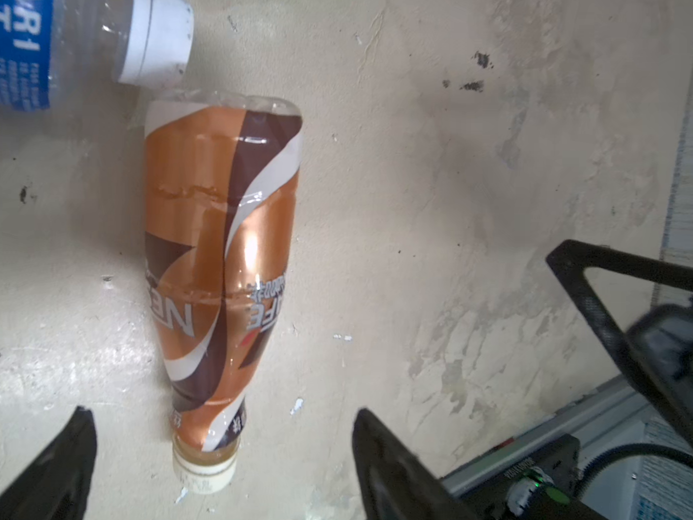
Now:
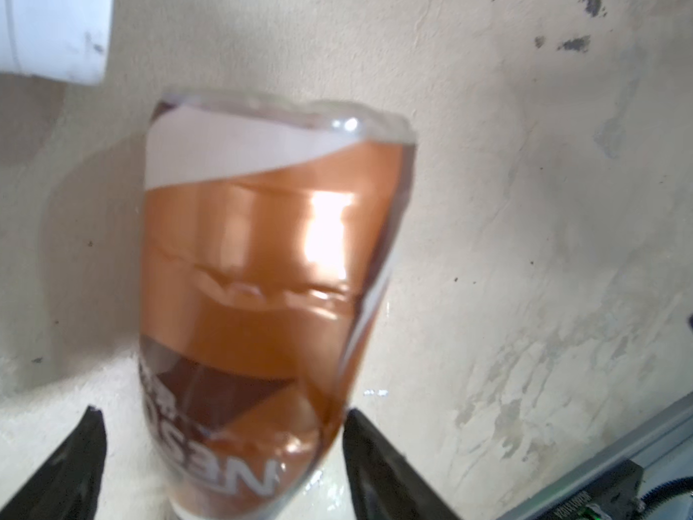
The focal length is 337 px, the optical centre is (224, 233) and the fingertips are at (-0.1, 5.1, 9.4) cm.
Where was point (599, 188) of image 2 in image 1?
[505, 191]
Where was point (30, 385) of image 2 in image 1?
[100, 296]
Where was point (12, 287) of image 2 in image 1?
[94, 224]
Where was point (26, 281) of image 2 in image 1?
[104, 221]
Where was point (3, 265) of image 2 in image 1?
[91, 208]
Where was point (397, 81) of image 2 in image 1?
[347, 105]
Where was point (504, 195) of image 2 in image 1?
[431, 190]
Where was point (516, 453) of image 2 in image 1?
[463, 409]
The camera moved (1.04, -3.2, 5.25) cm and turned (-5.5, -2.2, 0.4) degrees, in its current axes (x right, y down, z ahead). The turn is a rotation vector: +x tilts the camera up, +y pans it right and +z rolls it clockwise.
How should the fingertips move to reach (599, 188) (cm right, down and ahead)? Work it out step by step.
Match in image 1: (505, 191)
Lens distortion: small
With the camera's turn undone = (505, 191) rotated by (5.5, 2.2, -0.4) degrees = (532, 153)
Parallax in x = 532 - 599 = -67 px
Pixels from centre = 532 - 224 = 308 px
Depth = (focal length * move right - pixels from centre * move ahead) / parallax = (337 * 1.04 - 308 * 5.25) / (-67) = (350.48 - 1617) / (-67) = -1266.52 / (-67) = 18.9 cm
Right of the camera ≈ 21.2 cm
Down from the camera ≈ -2.3 cm
Offset = (right, down, depth) - fingertips = (21.2, -2.3, 18.9) - (-0.1, 5.1, 9.4) = (21.3, -7.4, 9.5) cm
Between the fingers? no
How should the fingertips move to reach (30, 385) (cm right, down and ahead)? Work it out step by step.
Match in image 1: (100, 296)
Lens distortion: small
With the camera's turn undone = (100, 296) rotated by (5.5, 2.2, -0.4) degrees = (116, 263)
Parallax in y = 263 - 385 = -122 px
Pixels from centre = 263 - 233 = 30 px
Depth = (focal length * move down - pixels from centre * move ahead) / parallax = (337 * (-3.2) - 30 * 5.25) / (-122) = (-1078.4 - 157.5) / (-122) = -1235.9 / (-122) = 10.1 cm
Right of the camera ≈ -5.8 cm
Down from the camera ≈ 4.3 cm
Offset = (right, down, depth) - fingertips = (-5.8, 4.3, 10.1) - (-0.1, 5.1, 9.4) = (-5.7, -0.8, 0.7) cm
Between the fingers? no
